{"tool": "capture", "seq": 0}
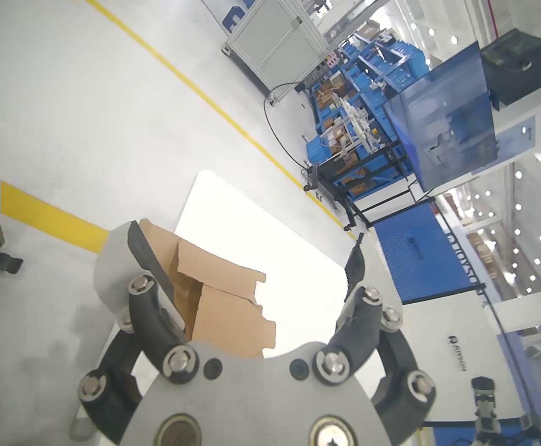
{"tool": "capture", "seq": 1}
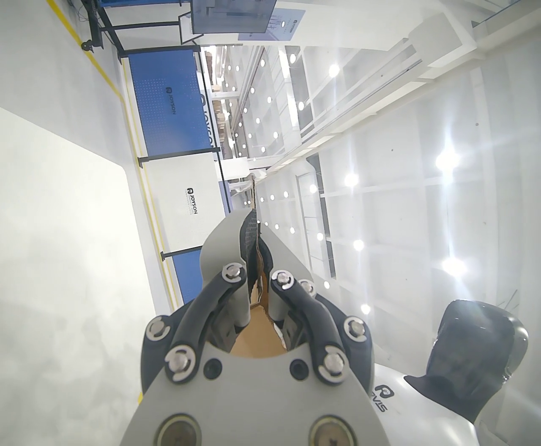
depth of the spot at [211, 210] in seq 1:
310 centimeters.
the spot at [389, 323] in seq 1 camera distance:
444 centimeters.
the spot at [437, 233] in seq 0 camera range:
293 centimeters.
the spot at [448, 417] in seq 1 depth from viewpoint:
33 centimeters.
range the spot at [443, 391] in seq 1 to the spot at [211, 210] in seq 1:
299 centimeters.
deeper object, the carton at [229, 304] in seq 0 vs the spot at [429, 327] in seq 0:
The spot at [429, 327] in seq 0.
